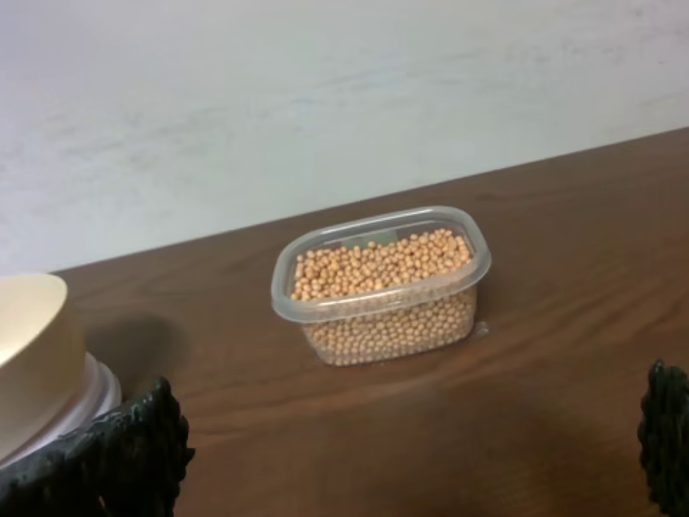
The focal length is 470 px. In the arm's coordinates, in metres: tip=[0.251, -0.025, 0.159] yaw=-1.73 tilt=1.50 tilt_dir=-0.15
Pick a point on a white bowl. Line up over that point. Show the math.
White bowl: at (27, 309)
Going straight down, the gripper lands: below the picture
Offset right in the picture ≈ -0.305 m
Offset up in the picture ≈ 0.221 m
Picture right, in the arm's axes = (cos(yaw), sin(yaw)) = (cos(-1.73), sin(-1.73)) = (-0.159, -0.987)
Picture up, in the arm's axes = (-sin(yaw), cos(yaw)) = (0.987, -0.159)
Move = offset right × picture right + offset up × picture up = -0.305 × (-0.159, -0.987) + 0.221 × (0.987, -0.159) = (0.267, 0.266) m
New position = tip + move = (0.251, -0.025) + (0.267, 0.266) = (0.518, 0.241) m
Distance to move = √(0.267² + 0.266²) = 0.377 m
Lined up already (within 0.02 m)? 0.377 ≥ 0.02, so no
